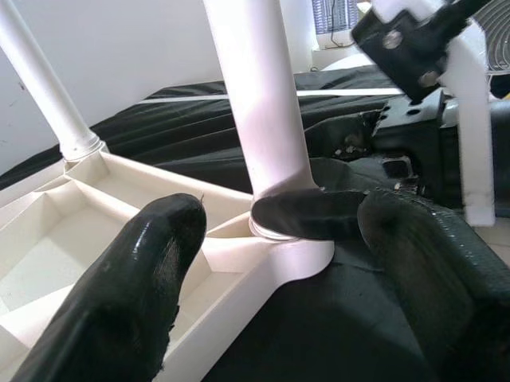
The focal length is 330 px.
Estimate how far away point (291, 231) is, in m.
0.174
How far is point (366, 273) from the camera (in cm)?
20.3
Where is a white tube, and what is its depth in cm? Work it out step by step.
Position in the image: (78, 141)
Edge pixels: (27, 88), (54, 71)
Size in the image = √((54 − 27)² + (88 − 71)²) = 32 px
True size ≈ 3.4 cm
Distance from the camera = focal length × true size / size in the image = 330 × 3.4 / 32 = 35.1 cm
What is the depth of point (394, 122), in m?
0.157
